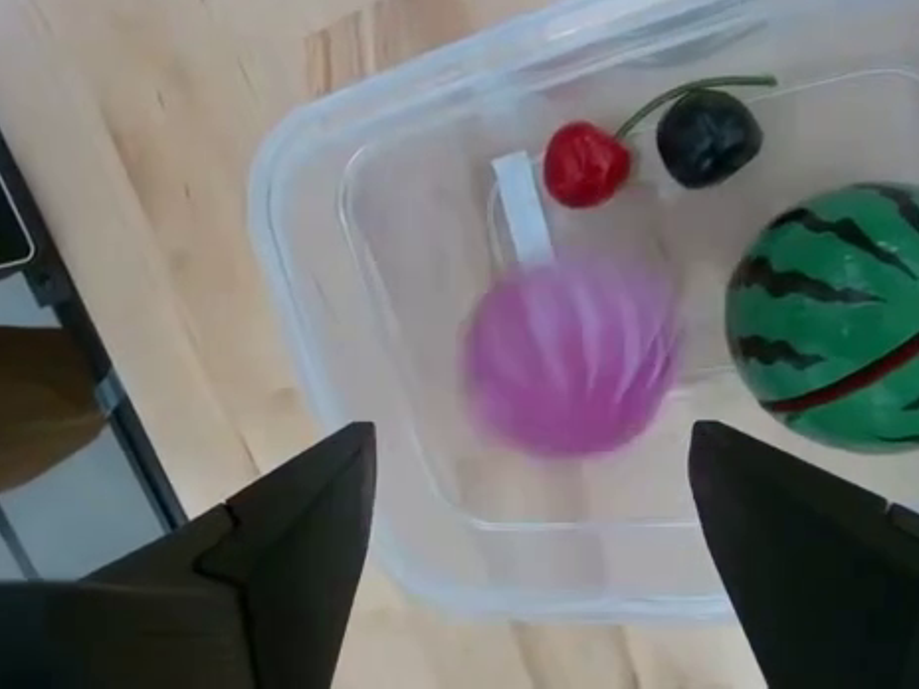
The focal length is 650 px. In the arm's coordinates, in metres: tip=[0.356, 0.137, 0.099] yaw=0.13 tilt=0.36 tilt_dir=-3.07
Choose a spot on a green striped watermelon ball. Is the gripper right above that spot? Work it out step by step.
Green striped watermelon ball: at (880, 315)
Where the gripper would land: (624, 311)
Offset right in the image ≈ 0.055 m
Offset up in the image ≈ 0.016 m
Image right, in the arm's axes = (cos(yaw), sin(yaw)) = (cos(0.13), sin(0.13)) = (0.992, 0.130)
Image up, in the arm's axes = (-sin(yaw), cos(yaw)) = (-0.130, 0.992)
Move = offset right × image right + offset up × image up = 0.055 × (0.992, 0.130) + 0.016 × (-0.130, 0.992) = (0.052, 0.023) m
Goal = tip + move = (0.356, 0.137) + (0.052, 0.023) = (0.408, 0.160) m
Length of the move = √(0.052² + 0.023²) = 0.057 m
Lined up (within 0.02 m)? 0.057 ≥ 0.02, so no
